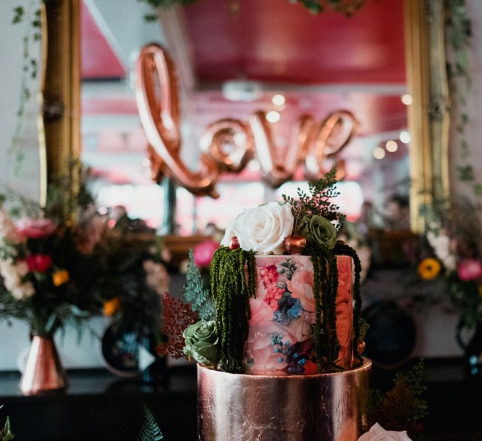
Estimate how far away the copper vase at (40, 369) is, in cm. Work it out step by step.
Endpoints: (36, 335), (36, 394)
Real size ≈ 19.6 cm
Size in pixels = 394 - 335 = 59 px
Focal length ≈ 520 px
Distance = focal length × real size / size in pixels = 520 × 19.6 / 59 = 172.7 cm
